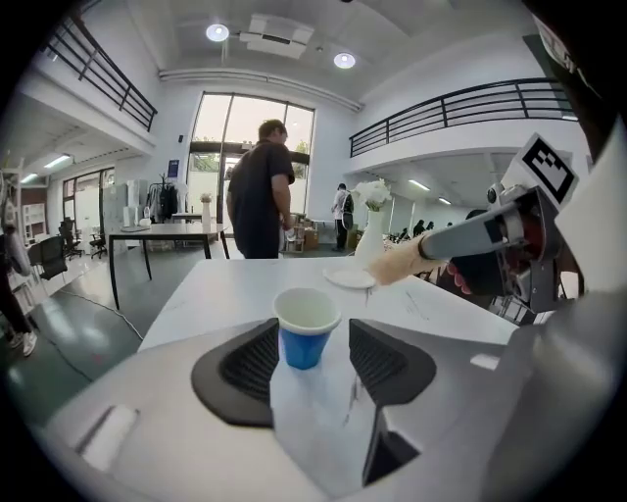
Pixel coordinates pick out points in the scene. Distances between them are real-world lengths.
Work out how far point (240, 174) is from point (297, 250). Round it.
Answer: approx. 262 centimeters
Estimate the distance from the camera to the person seen at (258, 191). Round it. If it isn't there, say N/A.
Answer: approx. 73 centimeters
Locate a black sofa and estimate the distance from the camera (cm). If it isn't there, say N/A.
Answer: N/A
What is the distance between the camera and point (361, 123)? Round it.
Answer: approx. 376 centimeters
